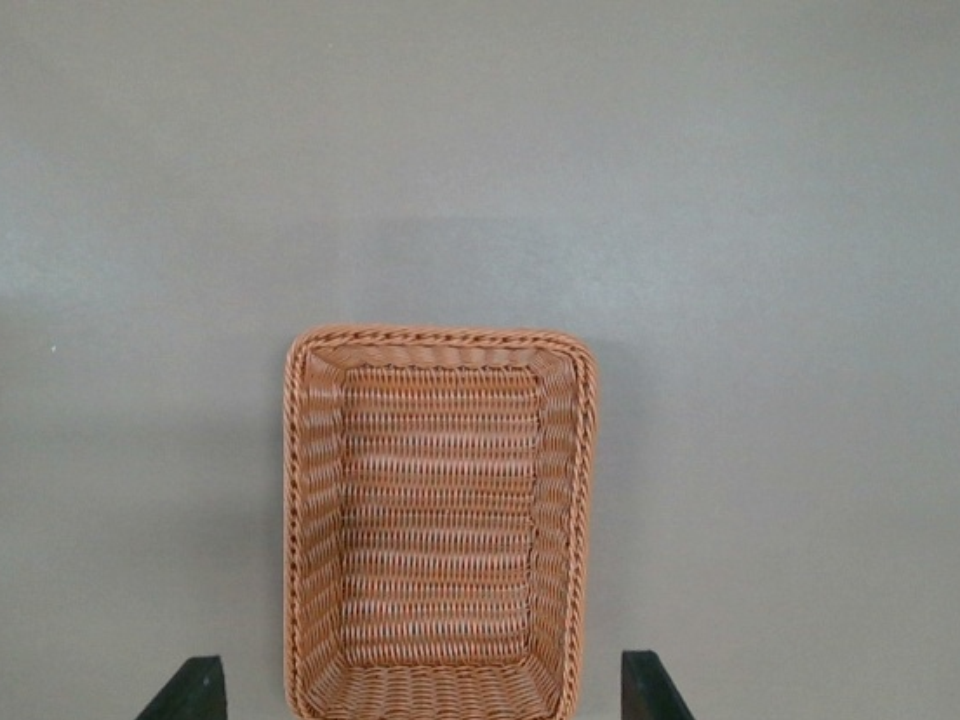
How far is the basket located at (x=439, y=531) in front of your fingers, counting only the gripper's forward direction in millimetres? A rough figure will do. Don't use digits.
four hundred twenty-four millimetres
